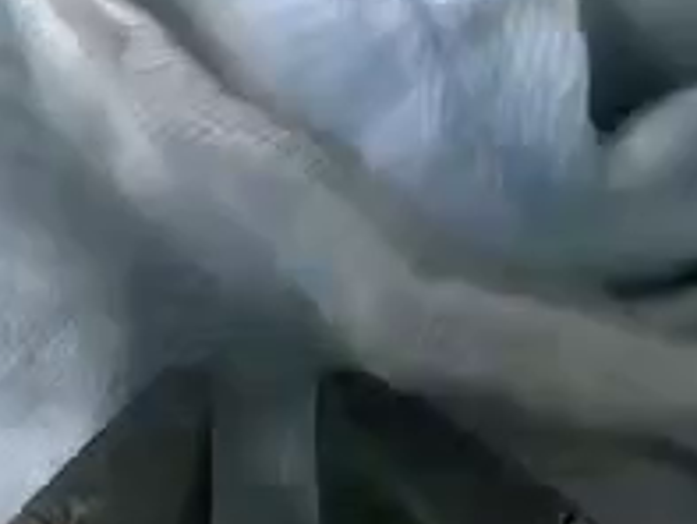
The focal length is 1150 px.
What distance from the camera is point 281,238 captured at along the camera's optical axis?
10.1 cm

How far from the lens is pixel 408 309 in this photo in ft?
0.332

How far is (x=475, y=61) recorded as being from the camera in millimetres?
100

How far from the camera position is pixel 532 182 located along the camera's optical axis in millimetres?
105

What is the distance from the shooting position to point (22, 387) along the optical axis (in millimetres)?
109

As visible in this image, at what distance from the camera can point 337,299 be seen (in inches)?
3.98

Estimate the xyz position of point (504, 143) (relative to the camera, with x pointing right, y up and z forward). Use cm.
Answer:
(1.3, 1.0, 10.3)

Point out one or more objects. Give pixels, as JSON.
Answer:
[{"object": "denim garment", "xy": [249, 504]}]

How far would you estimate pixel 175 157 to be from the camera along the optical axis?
99 millimetres

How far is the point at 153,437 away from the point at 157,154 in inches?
1.05

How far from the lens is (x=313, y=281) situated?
0.101 metres

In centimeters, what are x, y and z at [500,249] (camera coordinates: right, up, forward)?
(1.3, 0.1, 10.8)
